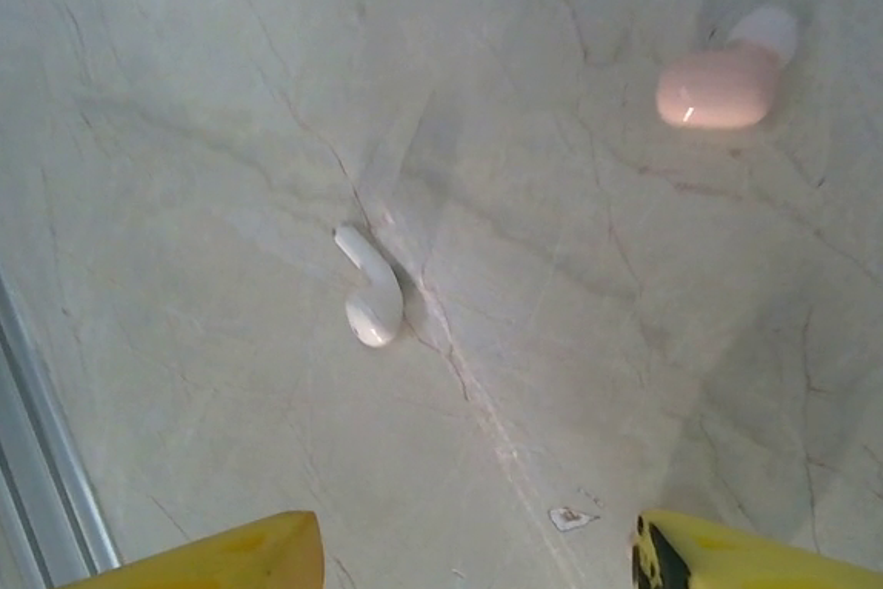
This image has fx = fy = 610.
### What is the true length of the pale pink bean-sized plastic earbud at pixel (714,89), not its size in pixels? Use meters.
Best guess, 0.028 m.

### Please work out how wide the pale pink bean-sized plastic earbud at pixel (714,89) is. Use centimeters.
That'd be about 1.6 cm.

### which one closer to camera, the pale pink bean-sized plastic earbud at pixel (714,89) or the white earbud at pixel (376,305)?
Going with the pale pink bean-sized plastic earbud.

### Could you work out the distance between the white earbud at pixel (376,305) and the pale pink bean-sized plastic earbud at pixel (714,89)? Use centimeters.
Around 8.9 cm, point to point.

